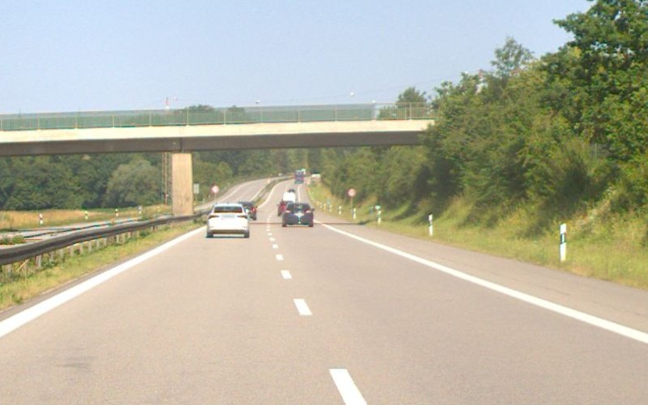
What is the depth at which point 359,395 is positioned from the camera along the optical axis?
21087 millimetres

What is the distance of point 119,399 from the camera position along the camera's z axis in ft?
68.3

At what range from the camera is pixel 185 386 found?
22036mm

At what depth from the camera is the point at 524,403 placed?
20.5 m

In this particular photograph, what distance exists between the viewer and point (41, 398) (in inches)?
818

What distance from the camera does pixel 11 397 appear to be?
20.8m

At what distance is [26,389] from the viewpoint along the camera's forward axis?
21.8m

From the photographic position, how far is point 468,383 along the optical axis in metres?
22.9

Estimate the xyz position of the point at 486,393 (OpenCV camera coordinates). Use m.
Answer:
(1.28, 1.49, 21.65)

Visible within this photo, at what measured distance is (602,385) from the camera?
2267cm

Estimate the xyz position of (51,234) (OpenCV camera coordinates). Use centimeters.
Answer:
(-559, 65, 5670)
